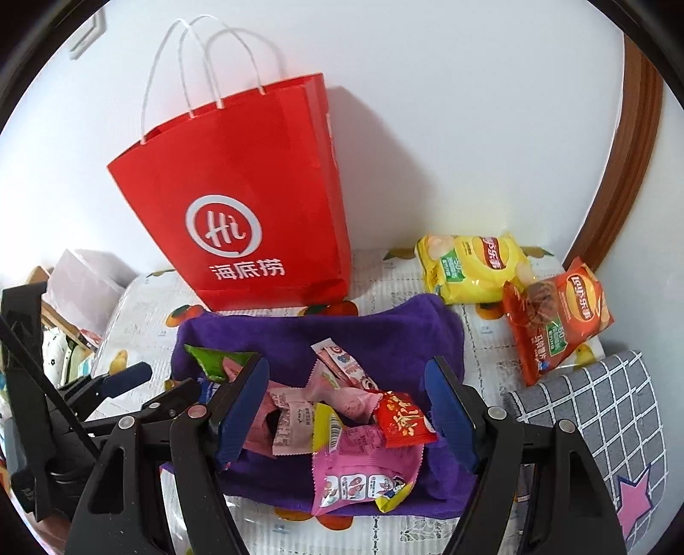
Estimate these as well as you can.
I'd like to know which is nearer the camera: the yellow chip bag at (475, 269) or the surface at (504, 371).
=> surface at (504, 371)
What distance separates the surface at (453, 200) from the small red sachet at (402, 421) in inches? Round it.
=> 12
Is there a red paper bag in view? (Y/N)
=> Y
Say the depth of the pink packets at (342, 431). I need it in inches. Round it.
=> 8
